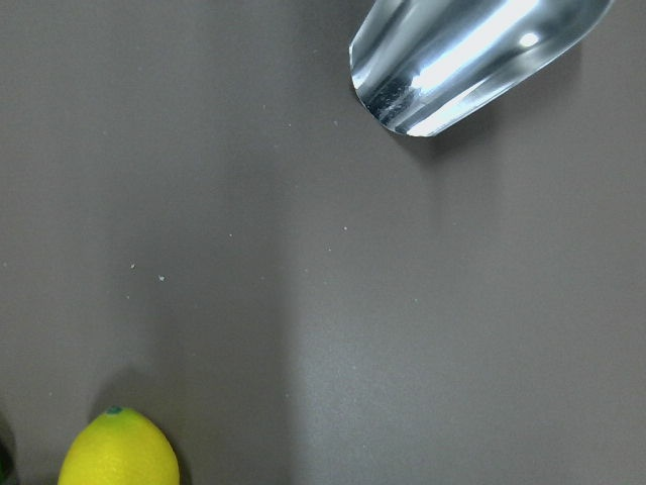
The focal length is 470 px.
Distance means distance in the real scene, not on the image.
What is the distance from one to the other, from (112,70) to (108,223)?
94mm

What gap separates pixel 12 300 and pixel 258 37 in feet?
0.75

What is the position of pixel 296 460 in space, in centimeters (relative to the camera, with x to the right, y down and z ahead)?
(-1.8, 14.3, 30.4)

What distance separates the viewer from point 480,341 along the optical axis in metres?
0.29

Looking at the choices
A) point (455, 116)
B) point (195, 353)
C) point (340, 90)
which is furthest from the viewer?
point (195, 353)

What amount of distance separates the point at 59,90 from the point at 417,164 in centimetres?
22.4

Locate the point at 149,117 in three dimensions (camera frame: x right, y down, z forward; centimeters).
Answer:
(-10.7, -7.5, 28.5)

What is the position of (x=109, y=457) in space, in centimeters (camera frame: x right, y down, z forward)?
(-11.7, 11.7, 25.3)

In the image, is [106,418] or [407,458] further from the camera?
[407,458]

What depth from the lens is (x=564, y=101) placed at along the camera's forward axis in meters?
0.27

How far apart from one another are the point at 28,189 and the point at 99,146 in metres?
0.05

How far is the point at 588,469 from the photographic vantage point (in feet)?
0.97

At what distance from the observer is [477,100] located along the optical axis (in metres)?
0.26

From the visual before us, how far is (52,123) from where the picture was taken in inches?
11.35

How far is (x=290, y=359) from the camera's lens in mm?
298

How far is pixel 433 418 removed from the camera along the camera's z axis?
0.30 m

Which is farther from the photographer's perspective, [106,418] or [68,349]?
[68,349]

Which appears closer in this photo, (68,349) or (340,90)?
(340,90)

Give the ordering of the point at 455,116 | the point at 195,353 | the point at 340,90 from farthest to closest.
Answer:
the point at 195,353 → the point at 340,90 → the point at 455,116

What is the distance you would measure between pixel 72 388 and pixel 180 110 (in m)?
0.19

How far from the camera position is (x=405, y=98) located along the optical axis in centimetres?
26.7

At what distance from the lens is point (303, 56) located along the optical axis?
278mm

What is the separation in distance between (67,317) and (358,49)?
247 mm
